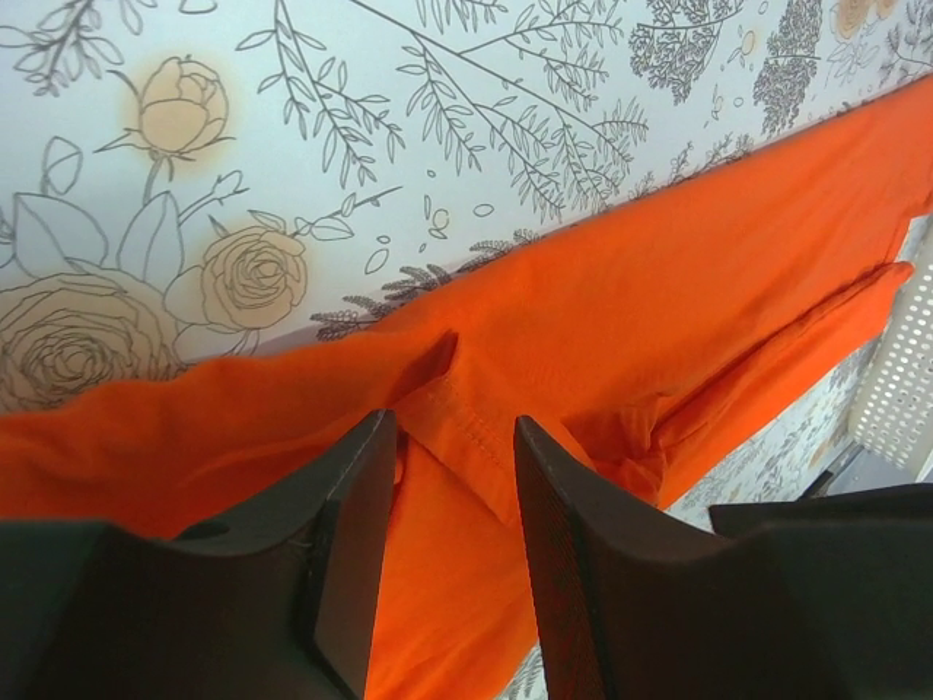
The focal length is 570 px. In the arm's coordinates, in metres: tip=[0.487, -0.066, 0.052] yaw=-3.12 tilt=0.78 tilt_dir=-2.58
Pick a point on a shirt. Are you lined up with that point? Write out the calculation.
Shirt: pixel (656, 292)
Going straight down, the gripper lands at: (413, 398)
Offset right in the picture ≈ 0.143 m
Offset up in the picture ≈ -0.010 m (measured in the arm's xy plane; from this camera angle, the point appears above the landing spot)
Picture right, in the arm's axes = (cos(yaw), sin(yaw)) = (cos(-3.12), sin(-3.12)) = (-1.000, -0.022)
Picture up, in the arm's axes = (-sin(yaw), cos(yaw)) = (0.022, -1.000)
Move = offset right * picture right + offset up * picture up = 0.143 * (-1.000, -0.022) + (-0.010) * (0.022, -1.000) = (-0.143, 0.007) m
Target = tip + move = (0.487, -0.066) + (-0.143, 0.007) = (0.344, -0.059) m
Length of the move = sqrt((-0.143)^2 + 0.007^2) = 0.143 m
Lined up (within 0.02 m)? 0.143 >= 0.02, so no
